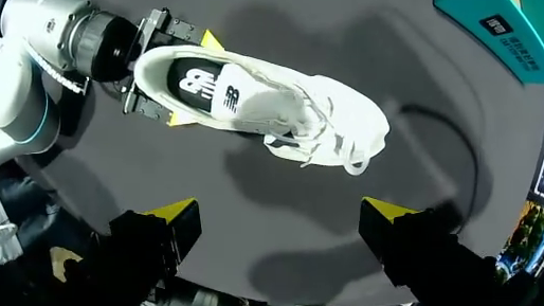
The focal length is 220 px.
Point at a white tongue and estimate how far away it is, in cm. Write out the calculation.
Position in the image: (240, 95)
Edge pixels: (214, 92), (280, 92)
Apparent size = 280 − 214 = 66 px
True size ≈ 6.0 cm
Depth = focal length × true size / apparent size = 220 × 6.0 / 66 = 20.0 cm
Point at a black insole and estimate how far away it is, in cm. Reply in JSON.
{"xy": [192, 76], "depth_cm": 24.9}
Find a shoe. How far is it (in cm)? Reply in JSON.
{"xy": [311, 119], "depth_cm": 21.7}
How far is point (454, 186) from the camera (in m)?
0.316
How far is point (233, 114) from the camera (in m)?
0.202
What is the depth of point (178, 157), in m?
0.299
